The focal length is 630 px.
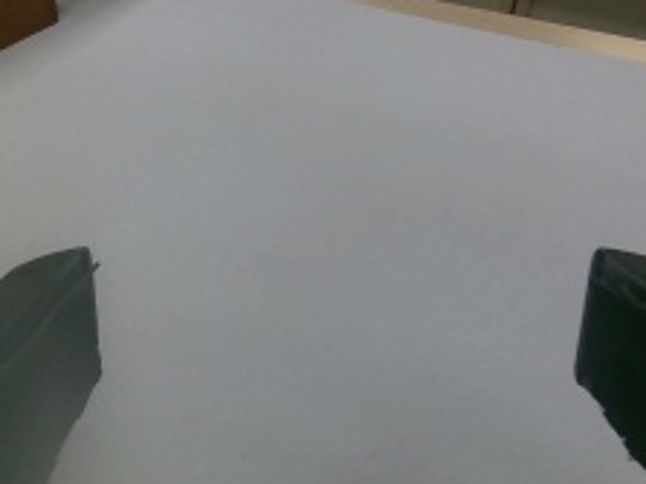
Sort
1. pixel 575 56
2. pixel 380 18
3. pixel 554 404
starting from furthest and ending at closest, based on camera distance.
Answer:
pixel 380 18
pixel 575 56
pixel 554 404

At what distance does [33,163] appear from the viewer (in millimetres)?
260

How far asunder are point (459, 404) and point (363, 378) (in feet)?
0.091

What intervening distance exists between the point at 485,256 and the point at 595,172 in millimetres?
84

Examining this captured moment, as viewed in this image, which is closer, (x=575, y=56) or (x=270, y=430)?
(x=270, y=430)

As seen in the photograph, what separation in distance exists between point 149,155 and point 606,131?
0.215m

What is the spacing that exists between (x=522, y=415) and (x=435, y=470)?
0.032m

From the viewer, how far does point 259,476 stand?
6.28 inches

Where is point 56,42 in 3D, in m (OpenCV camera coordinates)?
(-0.156, -0.117, 0.357)

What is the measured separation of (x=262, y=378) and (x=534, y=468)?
0.252ft

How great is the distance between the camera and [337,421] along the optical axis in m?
0.174

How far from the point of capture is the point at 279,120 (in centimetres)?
30.1

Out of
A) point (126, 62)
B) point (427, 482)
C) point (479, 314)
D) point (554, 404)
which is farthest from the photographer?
point (126, 62)

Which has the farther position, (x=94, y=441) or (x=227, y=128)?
(x=227, y=128)

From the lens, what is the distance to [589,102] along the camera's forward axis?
33.2 centimetres

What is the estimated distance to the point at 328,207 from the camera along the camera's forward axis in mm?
249

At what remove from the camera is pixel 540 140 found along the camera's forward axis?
30.0 centimetres

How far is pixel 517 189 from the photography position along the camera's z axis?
0.266 metres

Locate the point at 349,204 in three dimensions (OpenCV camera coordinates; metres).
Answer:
(0.010, -0.015, 0.252)

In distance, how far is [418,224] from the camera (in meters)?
0.244

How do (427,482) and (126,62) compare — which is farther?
(126,62)

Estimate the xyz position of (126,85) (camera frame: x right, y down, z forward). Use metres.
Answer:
(-0.103, -0.082, 0.322)

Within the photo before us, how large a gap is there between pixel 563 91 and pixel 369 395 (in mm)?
232
